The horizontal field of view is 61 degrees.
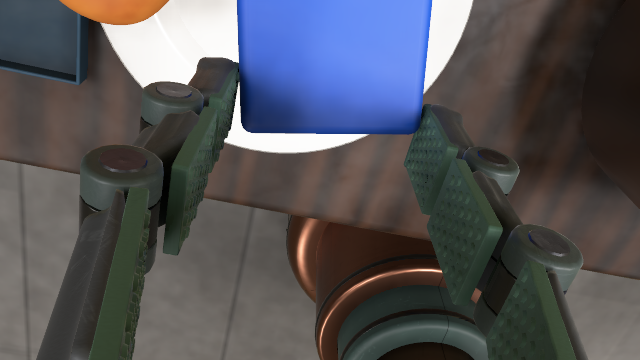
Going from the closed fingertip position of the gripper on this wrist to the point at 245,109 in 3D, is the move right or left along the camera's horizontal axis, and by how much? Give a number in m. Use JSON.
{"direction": "left", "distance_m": 0.026}

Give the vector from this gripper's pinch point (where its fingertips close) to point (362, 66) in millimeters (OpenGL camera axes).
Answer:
(11, 24, -1)

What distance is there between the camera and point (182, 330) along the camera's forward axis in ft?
5.48

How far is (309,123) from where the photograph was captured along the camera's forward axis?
0.581ft

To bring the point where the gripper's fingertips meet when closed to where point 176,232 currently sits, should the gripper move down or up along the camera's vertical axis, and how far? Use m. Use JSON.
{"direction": "down", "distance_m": 0.024}

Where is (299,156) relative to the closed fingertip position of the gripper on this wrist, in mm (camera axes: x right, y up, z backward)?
(-20, 9, -311)

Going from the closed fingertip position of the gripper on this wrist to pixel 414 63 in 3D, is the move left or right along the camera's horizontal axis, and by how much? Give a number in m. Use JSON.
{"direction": "right", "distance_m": 0.027}

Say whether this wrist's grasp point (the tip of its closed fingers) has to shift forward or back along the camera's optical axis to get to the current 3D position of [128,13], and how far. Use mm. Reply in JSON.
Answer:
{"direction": "forward", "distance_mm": 167}

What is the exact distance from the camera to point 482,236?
12.4cm

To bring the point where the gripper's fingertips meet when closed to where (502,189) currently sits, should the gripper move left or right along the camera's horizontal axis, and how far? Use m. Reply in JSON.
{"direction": "right", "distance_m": 0.048}

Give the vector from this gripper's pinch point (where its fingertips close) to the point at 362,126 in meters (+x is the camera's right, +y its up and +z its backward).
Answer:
(0.012, 0.005, -0.008)

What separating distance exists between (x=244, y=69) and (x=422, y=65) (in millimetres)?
56

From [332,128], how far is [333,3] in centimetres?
3.9

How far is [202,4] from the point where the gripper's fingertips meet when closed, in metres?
0.28

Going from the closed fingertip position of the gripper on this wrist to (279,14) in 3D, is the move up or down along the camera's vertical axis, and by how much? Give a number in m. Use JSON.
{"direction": "up", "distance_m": 0.038}

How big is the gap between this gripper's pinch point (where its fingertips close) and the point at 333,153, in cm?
31.1

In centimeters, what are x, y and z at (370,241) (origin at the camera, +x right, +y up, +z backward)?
(9.8, -12.0, -106.1)

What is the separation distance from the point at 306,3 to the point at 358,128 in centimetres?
4.3

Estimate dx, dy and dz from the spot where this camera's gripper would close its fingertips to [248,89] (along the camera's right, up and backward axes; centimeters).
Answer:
(-2.5, 1.7, -0.2)

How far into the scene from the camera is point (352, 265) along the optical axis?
3.391ft
